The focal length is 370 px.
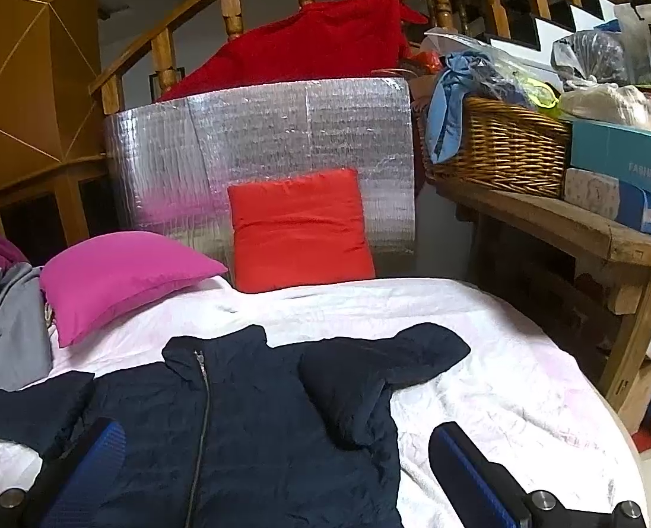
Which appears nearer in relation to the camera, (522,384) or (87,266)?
(522,384)

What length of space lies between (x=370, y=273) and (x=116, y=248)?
672 mm

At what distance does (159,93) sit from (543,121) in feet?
3.924

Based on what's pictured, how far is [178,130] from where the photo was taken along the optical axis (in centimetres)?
104.1

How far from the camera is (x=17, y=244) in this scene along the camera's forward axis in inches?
34.89

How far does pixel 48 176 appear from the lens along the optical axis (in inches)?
33.00

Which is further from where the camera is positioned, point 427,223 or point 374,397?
point 427,223

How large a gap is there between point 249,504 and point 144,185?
3.475ft

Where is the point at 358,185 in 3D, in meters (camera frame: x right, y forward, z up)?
(0.108, 1.155, 0.253)

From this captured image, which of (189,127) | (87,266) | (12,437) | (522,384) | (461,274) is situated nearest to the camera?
(12,437)

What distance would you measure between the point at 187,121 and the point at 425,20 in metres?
0.872

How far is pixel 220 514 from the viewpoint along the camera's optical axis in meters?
0.309

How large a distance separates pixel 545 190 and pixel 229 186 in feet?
2.987

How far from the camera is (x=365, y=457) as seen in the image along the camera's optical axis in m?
0.389

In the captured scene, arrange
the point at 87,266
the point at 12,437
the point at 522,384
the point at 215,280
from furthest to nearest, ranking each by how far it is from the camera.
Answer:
the point at 215,280 → the point at 87,266 → the point at 522,384 → the point at 12,437

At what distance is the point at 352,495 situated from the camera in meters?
0.336

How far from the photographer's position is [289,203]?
1.084 meters

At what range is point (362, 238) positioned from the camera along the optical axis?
107.1 centimetres

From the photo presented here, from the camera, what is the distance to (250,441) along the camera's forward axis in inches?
16.66

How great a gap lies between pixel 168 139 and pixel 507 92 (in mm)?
967

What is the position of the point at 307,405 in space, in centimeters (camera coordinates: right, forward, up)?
(-2.2, 48.5, -19.7)

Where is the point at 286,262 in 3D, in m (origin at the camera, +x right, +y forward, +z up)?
(-0.106, 0.990, 0.003)
